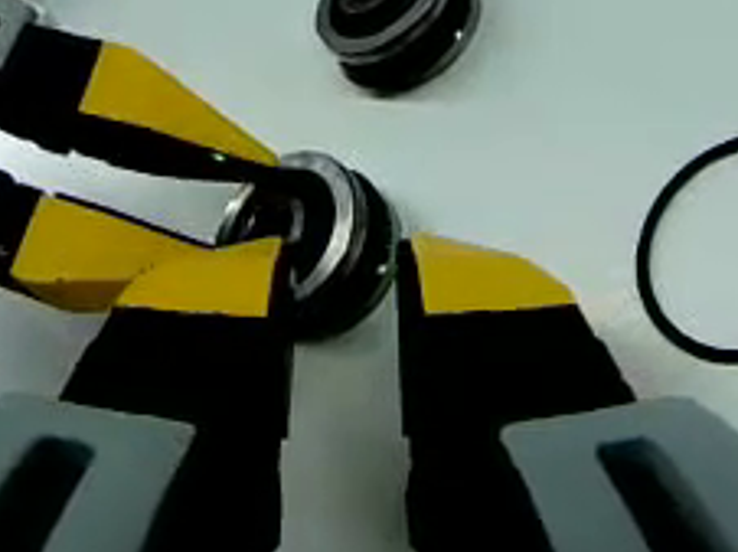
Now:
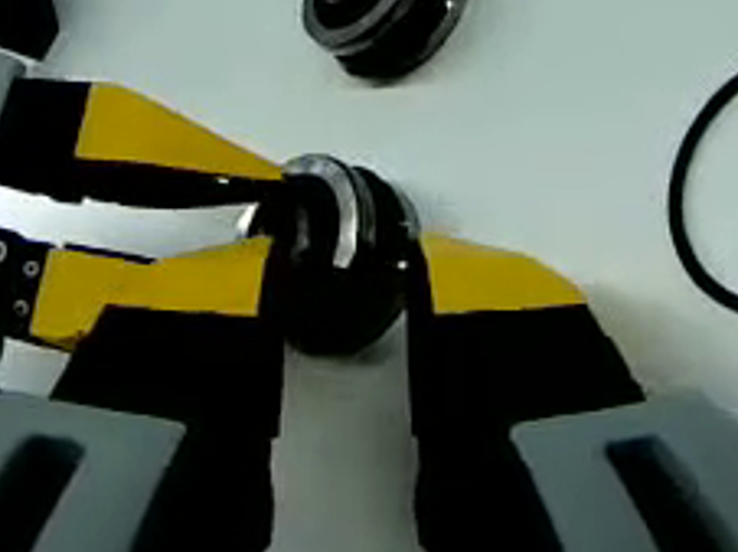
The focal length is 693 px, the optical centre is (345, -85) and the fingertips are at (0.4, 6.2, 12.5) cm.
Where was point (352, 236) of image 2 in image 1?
[345, 235]
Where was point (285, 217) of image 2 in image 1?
[279, 205]
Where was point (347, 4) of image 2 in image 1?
[364, 18]
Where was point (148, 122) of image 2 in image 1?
[154, 88]
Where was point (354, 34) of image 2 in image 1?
[366, 46]
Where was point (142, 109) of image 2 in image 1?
[149, 75]
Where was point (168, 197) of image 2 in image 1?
[160, 164]
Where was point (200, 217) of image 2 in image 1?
[190, 188]
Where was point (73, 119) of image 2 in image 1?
[81, 73]
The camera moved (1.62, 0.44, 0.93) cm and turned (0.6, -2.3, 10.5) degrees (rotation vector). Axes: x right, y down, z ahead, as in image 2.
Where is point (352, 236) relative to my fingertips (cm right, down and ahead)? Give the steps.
In image 1: (345, 235)
Lens distortion: large, but it has little effect on this depth
Corrected for the turn = (345, 235) rotated by (-0.6, 2.3, -10.5) degrees = (432, 237)
Disparity in x = 432 - 352 = 80 px
Pixels from centre = 432 - 345 = 87 px
Depth = (focal length * move right - pixels from centre * move ahead) / disparity = (693 * 1.62 - 87 * 0.93) / 80 = (1122.66 - 80.91) / 80 = 1041.75 / 80 = 13.0 cm
Right of the camera ≈ 0.1 cm
Down from the camera ≈ 6.5 cm
Offset = (right, down, depth) - fingertips = (0.1, 6.5, 13.0) - (0.4, 6.2, 12.5) = (-0.3, 0.3, 0.5) cm
Would closing now pinch that exact spot? yes
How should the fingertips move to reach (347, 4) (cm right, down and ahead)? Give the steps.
In image 1: (364, 18)
Lens distortion: small
Corrected for the turn = (364, 18) rotated by (-0.6, 2.3, -10.5) degrees = (411, 18)
Disparity in x = 411 - 347 = 64 px
Pixels from centre = 411 - 345 = 66 px
Depth = (focal length * move right - pixels from centre * move ahead) / disparity = (693 * 1.62 - 66 * 0.93) / 64 = (1122.66 - 61.38) / 64 = 1061.28 / 64 = 16.6 cm
Right of the camera = (x - centre x) * depth / focal length = (347 - 345) * 16.6 / 693 = 0.0 cm
Down from the camera = (y - centre y) * depth / focal length = (4 - (-85)) * 16.6 / 693 = 2.1 cm
Offset = (right, down, depth) - fingertips = (0.0, 2.1, 16.6) - (0.4, 6.2, 12.5) = (-0.4, -4.1, 4.1) cm
Would closing now pinch that exact spot? no
